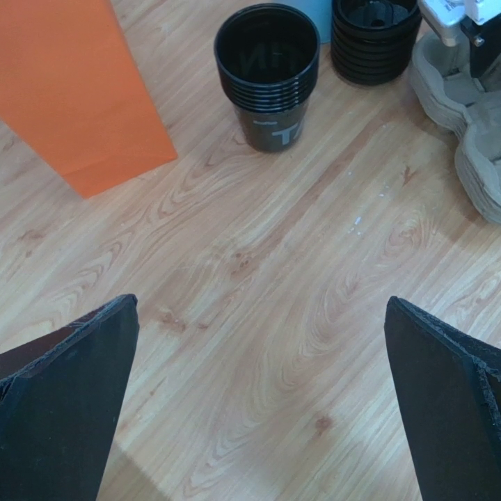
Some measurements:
### Say whether the small round black disposable cup @ (266, 47) is less than 60 cm from the pincer tips. Return a boolean.
True

### What's the left-right separation from the fingertips to the orange paper bag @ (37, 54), in cm?
15.9 cm left

### How far does the arm still need to advance before the fingertips are even with the orange paper bag, in cm?
22.7 cm

